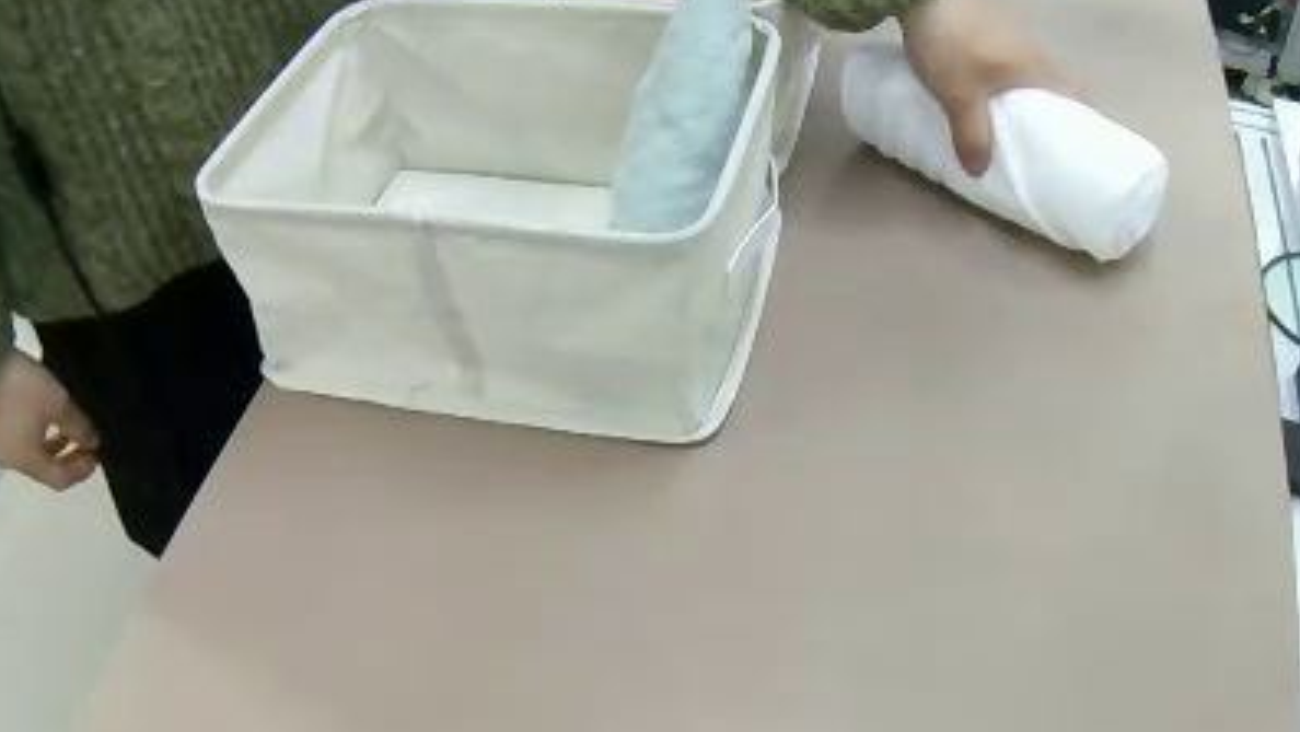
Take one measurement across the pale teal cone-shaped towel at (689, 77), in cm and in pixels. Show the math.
Actual span: about 5.1 cm
Edge pixels: (651, 67), (743, 93)
Span in pixels = sqrt((743 - 651)^2 + (93 - 67)^2) = 96 px
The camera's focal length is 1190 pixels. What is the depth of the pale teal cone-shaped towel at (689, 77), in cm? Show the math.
Distance = focal length * actual span / span in pixels = 1190 * 5.1 / 96 = 63.2 cm
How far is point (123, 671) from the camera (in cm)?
56.0
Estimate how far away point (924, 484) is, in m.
0.619
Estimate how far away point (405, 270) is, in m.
0.573
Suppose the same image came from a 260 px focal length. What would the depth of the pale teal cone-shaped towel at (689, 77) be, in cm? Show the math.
Distance = focal length * actual span / span in pixels = 260 * 5.1 / 96 = 13.8 cm
